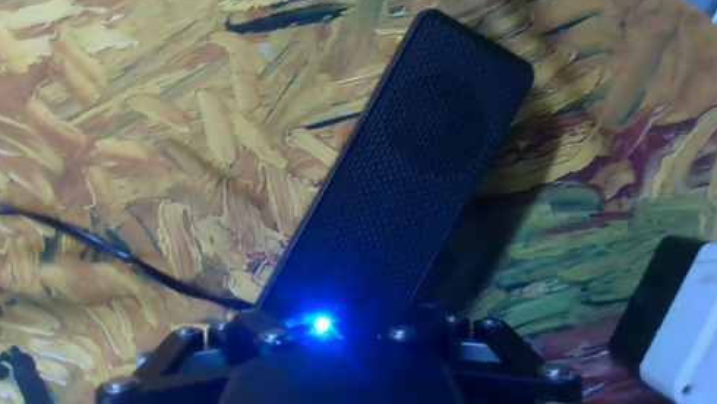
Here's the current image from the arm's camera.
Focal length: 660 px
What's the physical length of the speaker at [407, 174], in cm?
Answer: about 13.3 cm
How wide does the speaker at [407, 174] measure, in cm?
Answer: about 5.6 cm
